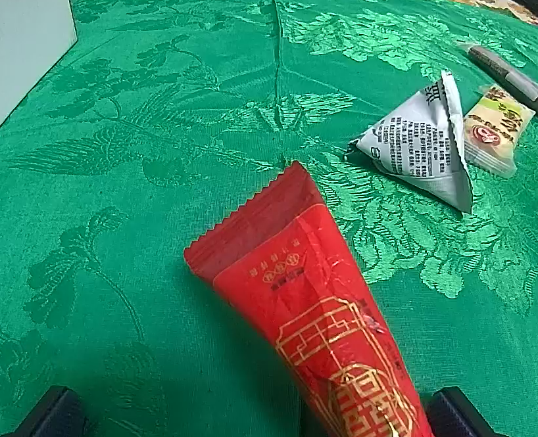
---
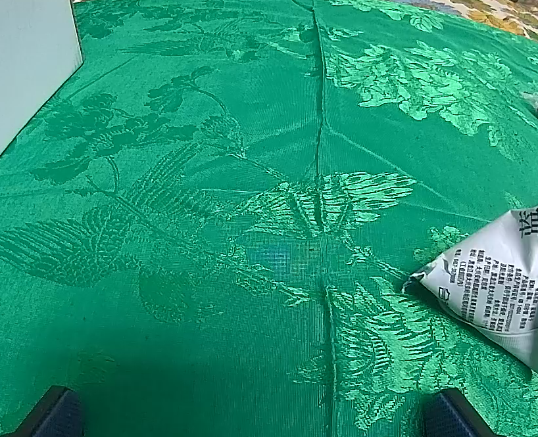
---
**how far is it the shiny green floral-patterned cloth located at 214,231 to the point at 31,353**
8.1 centimetres

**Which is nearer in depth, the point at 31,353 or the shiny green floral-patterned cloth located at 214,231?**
the point at 31,353

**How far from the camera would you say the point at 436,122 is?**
21.8 centimetres

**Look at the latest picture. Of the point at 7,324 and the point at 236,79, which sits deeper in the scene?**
the point at 236,79

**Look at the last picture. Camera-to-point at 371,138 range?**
20.1 centimetres

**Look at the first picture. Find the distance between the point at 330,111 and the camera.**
21.6 centimetres

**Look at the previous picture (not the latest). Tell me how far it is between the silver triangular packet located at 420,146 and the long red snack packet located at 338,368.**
11.2 centimetres

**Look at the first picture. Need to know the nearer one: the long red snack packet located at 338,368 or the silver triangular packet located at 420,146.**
the long red snack packet

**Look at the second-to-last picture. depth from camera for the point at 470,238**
15.6 centimetres

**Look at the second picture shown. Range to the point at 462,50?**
31.4 centimetres

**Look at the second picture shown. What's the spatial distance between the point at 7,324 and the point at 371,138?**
18.4 centimetres

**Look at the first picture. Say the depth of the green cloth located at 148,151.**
18.9 centimetres

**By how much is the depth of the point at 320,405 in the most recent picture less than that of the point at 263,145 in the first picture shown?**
8.4 centimetres

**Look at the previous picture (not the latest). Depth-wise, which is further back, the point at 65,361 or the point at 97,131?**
the point at 97,131

